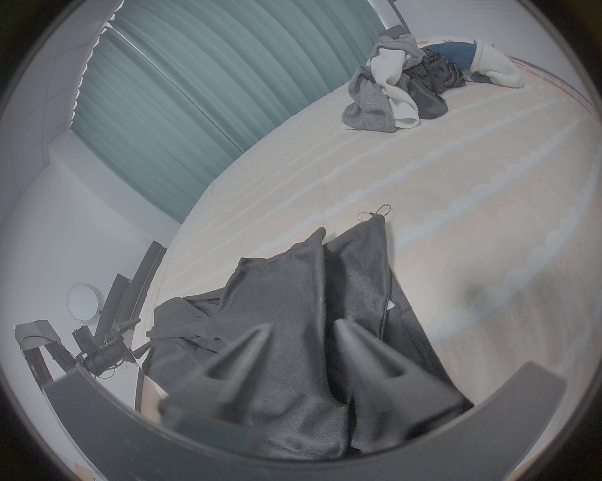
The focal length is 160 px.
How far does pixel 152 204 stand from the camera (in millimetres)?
1848

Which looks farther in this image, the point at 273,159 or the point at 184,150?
the point at 184,150

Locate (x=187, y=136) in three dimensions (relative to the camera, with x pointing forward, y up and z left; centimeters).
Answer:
(125.8, 105.5, 114.7)

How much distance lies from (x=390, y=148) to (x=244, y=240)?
0.283 meters

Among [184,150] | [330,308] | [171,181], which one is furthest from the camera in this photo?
[171,181]

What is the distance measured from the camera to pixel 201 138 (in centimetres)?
130.3

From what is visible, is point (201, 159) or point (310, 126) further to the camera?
point (201, 159)

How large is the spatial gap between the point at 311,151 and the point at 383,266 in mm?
321

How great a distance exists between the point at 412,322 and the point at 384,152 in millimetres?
214

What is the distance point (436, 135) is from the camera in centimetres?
15.7

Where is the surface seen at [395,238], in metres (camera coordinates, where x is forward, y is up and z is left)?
(0.131, 0.002, -0.084)

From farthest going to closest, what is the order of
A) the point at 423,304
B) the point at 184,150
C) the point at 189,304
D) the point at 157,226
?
the point at 157,226, the point at 184,150, the point at 189,304, the point at 423,304

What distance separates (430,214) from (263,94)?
5.219ft

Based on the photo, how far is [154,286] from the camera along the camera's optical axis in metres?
0.663

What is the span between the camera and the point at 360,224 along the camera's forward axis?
0.464ft

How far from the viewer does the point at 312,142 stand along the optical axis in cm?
37.9

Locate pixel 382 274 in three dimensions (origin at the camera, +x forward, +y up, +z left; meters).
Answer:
(0.113, -0.025, -0.061)

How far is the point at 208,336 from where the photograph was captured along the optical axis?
7.44 inches

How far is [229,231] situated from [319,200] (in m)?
0.237

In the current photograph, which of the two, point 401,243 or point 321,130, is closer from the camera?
point 401,243

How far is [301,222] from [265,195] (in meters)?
0.171

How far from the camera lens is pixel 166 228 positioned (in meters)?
2.029

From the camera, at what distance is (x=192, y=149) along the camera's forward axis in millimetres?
1376
